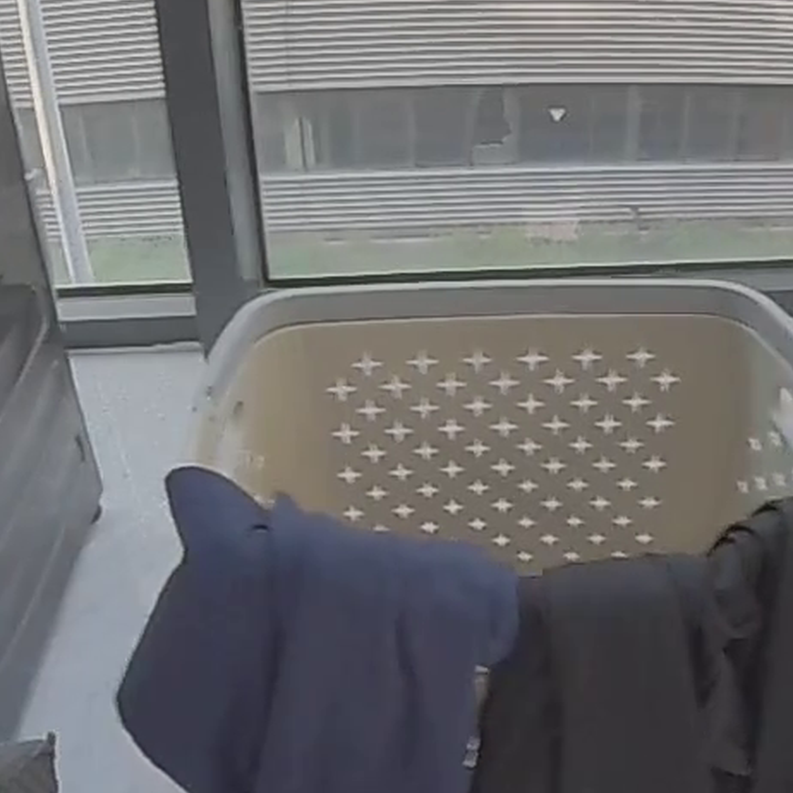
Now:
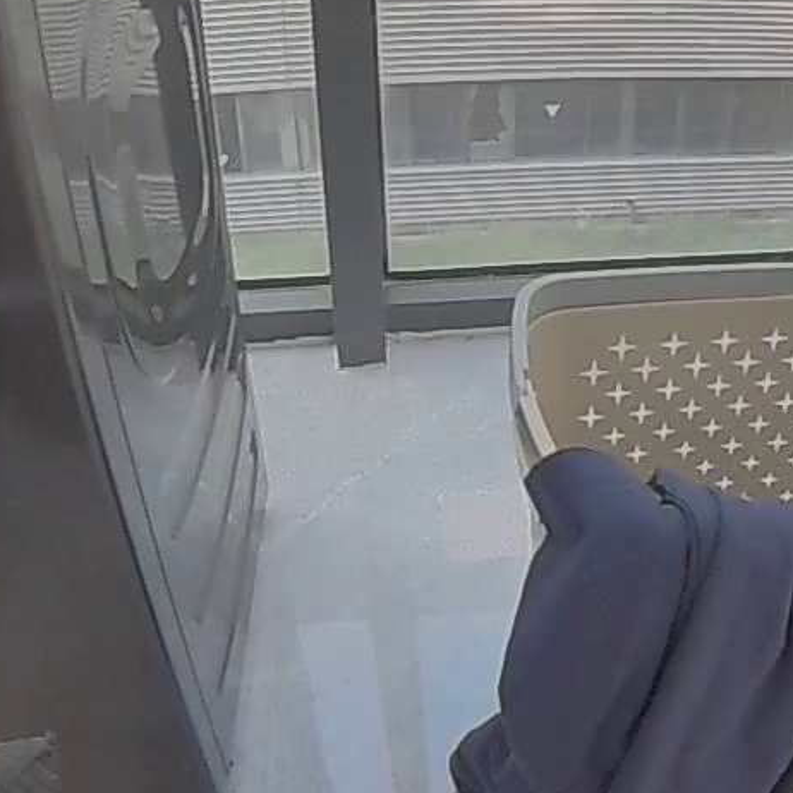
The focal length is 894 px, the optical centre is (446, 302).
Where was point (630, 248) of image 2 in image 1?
[515, 257]
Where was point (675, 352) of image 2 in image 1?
[425, 370]
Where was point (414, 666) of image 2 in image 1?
hidden
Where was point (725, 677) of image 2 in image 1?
[336, 710]
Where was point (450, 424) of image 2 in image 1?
hidden
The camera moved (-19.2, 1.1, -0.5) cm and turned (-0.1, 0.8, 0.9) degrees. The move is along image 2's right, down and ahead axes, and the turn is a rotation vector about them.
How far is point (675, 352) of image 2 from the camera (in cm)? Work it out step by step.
In image 1: (425, 370)
Lens distortion: small
Corrected for the turn = (425, 370) rotated by (0.1, -0.8, -0.9) degrees = (414, 369)
Disparity in x = 414 − 675 = -261 px
Pixels from centre = 414 − 446 = -32 px
Depth = (focal length × move right − pixels from centre × move ahead) ÷ disparity = (894 × (-19.2) − (-32) × (-0.5)) ÷ (-261) = (-17164.8 − 16) ÷ (-261) = -17180.8 ÷ (-261) = 65.8 cm
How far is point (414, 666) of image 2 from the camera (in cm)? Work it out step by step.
In image 1: hidden, so can't triangulate
Depth by eye ≈ 74.3 cm
